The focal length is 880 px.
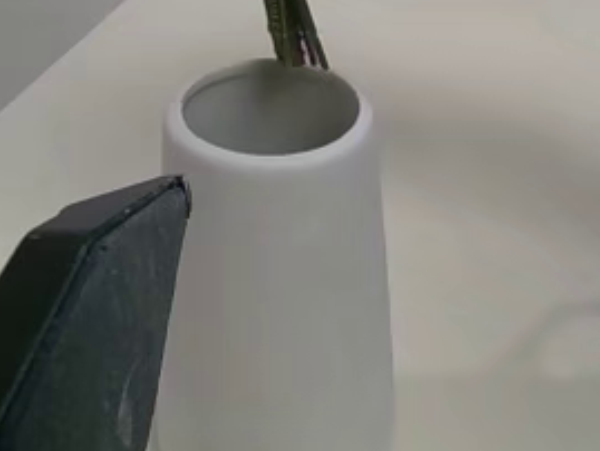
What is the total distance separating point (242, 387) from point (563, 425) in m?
0.134

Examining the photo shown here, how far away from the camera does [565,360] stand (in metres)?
0.348

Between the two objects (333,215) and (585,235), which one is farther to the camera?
(585,235)

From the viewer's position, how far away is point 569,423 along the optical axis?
0.325 m

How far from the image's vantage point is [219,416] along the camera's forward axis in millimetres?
265

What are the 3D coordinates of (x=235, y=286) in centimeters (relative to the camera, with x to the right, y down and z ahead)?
(-1.6, 1.6, 23.9)

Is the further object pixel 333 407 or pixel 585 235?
pixel 585 235

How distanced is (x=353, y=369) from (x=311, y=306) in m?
0.036

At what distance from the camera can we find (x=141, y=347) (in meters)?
0.091

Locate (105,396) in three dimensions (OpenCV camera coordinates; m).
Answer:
(-0.016, 0.015, 0.080)

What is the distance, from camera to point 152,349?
0.095 meters

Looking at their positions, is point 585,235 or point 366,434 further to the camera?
point 585,235

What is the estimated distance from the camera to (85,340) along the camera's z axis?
0.246ft

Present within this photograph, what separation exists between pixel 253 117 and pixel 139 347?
17.1 cm

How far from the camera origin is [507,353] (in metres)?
0.350

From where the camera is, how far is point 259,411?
0.868ft

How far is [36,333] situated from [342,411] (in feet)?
0.727

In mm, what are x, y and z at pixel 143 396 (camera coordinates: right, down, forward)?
(-15, 17, 93)

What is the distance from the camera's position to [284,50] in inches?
9.51

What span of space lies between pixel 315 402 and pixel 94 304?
0.203 meters

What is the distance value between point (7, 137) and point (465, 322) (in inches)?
9.76
